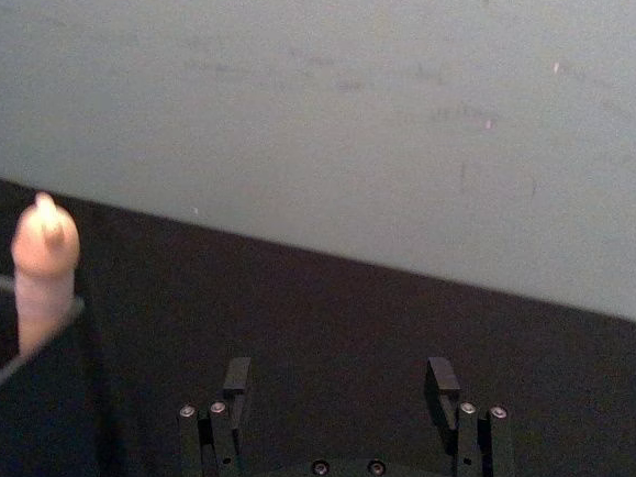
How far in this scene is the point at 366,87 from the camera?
1.185 ft

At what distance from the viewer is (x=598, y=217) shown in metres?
0.373

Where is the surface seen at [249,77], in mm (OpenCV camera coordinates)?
(-60, -141, 377)

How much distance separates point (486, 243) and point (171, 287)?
0.286 metres

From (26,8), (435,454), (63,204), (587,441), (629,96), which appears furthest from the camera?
(63,204)

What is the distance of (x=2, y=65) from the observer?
42.1 centimetres

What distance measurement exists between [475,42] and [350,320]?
0.239 metres

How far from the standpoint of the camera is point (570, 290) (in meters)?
0.412

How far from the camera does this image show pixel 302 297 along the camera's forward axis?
371mm

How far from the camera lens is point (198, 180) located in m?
0.436

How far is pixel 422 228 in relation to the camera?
41.1 cm

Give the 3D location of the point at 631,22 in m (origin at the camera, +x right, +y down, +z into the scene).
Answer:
(0.223, -0.154, 0.304)

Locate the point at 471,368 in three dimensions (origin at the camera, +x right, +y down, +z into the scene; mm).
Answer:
(119, 101, 335)

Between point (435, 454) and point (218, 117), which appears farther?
point (218, 117)

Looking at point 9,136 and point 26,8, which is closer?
point 26,8

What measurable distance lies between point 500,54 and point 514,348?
23.6 cm

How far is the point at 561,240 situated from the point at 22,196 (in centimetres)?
53.7

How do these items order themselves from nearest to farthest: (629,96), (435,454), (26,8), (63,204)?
(435,454) < (629,96) < (26,8) < (63,204)

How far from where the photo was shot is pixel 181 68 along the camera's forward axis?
0.386 m

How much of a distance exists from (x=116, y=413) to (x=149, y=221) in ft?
0.707

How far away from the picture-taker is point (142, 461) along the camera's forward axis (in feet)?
0.805

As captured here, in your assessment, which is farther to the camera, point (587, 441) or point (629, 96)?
point (629, 96)

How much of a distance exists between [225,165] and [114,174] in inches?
5.04
